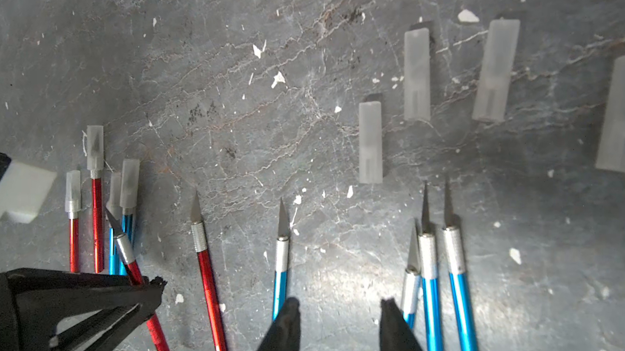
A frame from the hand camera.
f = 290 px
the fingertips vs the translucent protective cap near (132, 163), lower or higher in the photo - Lower.
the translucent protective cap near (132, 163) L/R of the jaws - Left.
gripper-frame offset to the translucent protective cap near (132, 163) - 18.5 cm left, then 3.4 cm down, then 15.4 cm forward.
